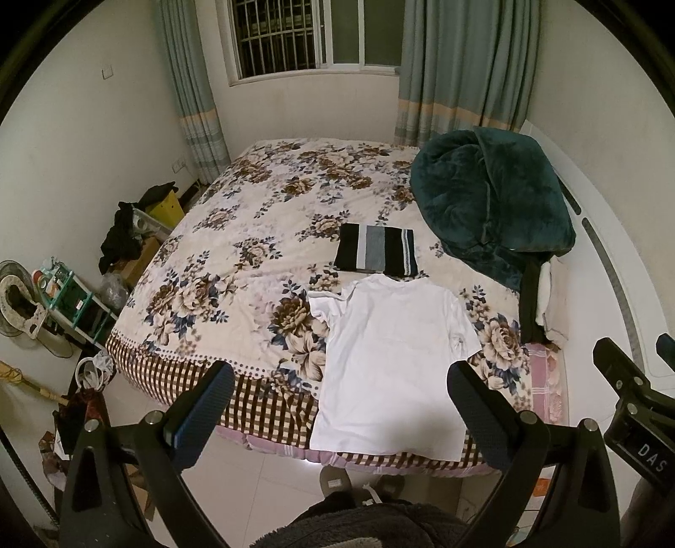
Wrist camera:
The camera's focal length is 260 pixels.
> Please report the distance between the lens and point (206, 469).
32.9in
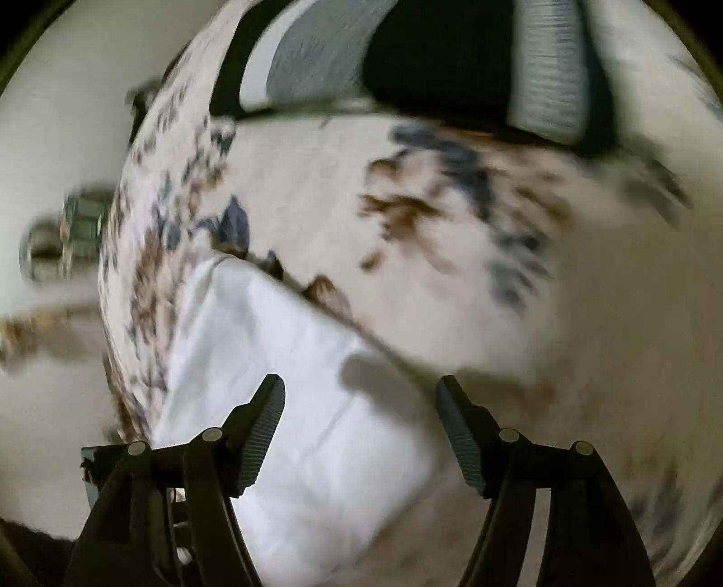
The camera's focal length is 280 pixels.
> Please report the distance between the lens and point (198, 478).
2.1in
